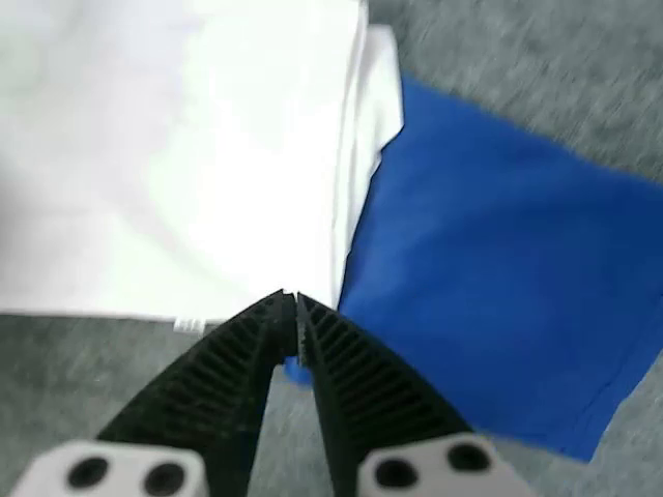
the surface at (x=381, y=109) distance to camera	20.3 cm
depth reading for the surface at (x=277, y=199)	21.2 cm
the surface at (x=407, y=295) depth	21.9 cm
depth at the surface at (x=408, y=189)	21.0 cm
range to the surface at (x=558, y=211)	21.6 cm
